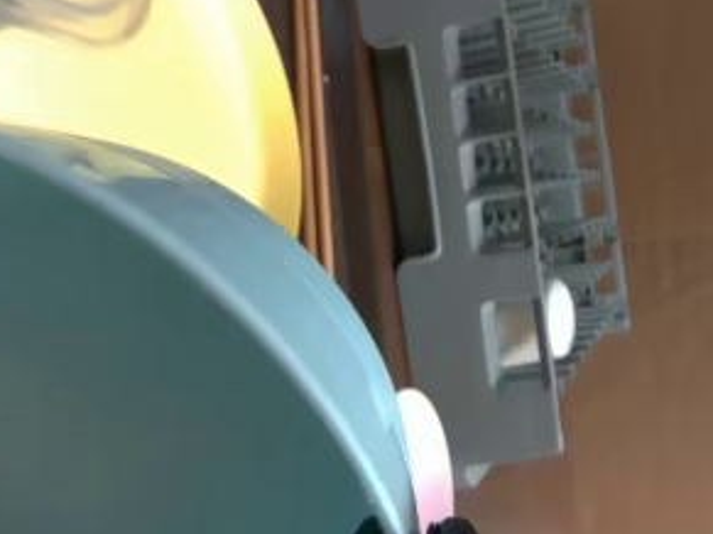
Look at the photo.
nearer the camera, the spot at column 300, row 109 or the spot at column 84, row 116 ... The spot at column 84, row 116
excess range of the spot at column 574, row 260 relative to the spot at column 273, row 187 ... 58.0 cm
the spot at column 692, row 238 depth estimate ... 101.0 cm
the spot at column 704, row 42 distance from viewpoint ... 99.1 cm
